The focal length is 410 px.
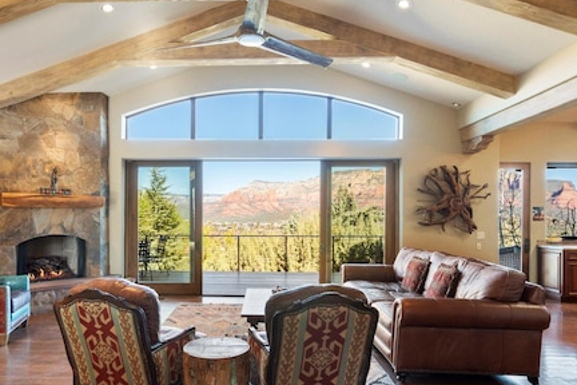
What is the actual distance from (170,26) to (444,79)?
12.0ft

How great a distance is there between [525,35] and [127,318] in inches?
182

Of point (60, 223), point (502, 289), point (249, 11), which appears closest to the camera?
point (249, 11)

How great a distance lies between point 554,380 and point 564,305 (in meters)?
3.66

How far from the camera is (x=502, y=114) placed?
18.9 feet

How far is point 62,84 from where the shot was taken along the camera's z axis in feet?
18.1

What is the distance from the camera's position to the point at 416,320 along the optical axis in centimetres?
351

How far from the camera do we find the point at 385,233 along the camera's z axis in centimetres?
731

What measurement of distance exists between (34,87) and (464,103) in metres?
6.47

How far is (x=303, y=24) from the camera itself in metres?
5.20

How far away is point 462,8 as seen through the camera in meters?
4.39

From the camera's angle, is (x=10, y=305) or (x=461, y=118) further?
(x=461, y=118)

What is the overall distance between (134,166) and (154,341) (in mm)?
5006

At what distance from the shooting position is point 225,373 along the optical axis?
2.51 metres

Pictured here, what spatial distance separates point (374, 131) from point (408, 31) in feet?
7.69

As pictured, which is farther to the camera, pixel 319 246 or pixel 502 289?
pixel 319 246

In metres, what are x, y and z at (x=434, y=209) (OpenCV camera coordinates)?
(2.42, 0.30, 7.02)

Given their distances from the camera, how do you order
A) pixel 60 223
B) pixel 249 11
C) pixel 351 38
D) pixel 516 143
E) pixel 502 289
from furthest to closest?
pixel 516 143 > pixel 60 223 > pixel 351 38 > pixel 502 289 > pixel 249 11

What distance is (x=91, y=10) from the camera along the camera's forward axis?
4446 millimetres

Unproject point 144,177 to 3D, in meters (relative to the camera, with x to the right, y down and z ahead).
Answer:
(-2.59, -0.27, 7.13)

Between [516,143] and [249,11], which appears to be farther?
[516,143]

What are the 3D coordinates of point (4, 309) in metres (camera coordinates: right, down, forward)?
(-3.14, 1.29, 4.15)

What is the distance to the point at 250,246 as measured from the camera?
8.95 metres
